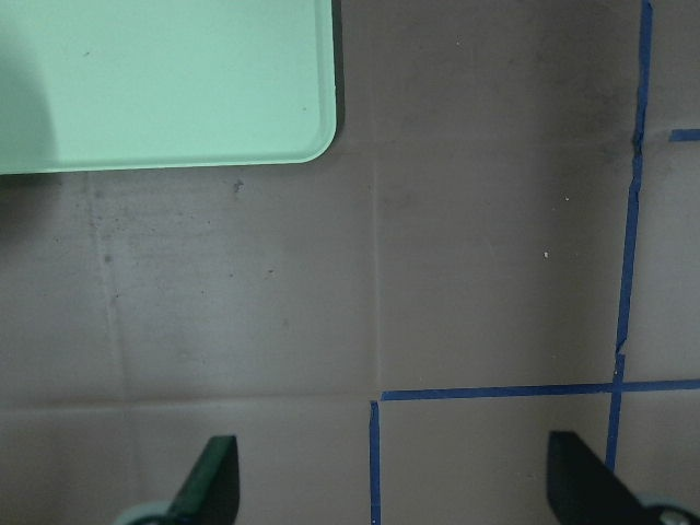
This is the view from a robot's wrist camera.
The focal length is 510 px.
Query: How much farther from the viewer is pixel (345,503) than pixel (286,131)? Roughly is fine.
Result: About 0.08 meters.
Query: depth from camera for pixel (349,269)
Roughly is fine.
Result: About 0.47 meters.
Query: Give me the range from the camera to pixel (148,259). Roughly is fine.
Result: About 0.47 meters.
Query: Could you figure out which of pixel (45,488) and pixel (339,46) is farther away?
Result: Pixel (45,488).
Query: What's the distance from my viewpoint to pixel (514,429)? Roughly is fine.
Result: About 0.51 meters.
